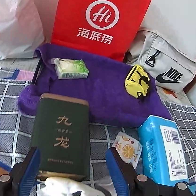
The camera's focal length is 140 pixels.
Q1. farther from camera: the yellow pouch at x=137, y=83 than the red paper bag at x=99, y=14? (yes/no)
A1. yes

Q2. Between the purple towel at x=99, y=96 and the blue tissue pack at x=163, y=149, which is nearer the lens?
A2. Between the blue tissue pack at x=163, y=149 and the purple towel at x=99, y=96, the one more in the foreground is the blue tissue pack.

Q3. Between the red paper bag at x=99, y=14 and the dark green tin at x=62, y=133, how far is it? Round it.
A3. The actual distance between the dark green tin at x=62, y=133 and the red paper bag at x=99, y=14 is close to 0.30 m.

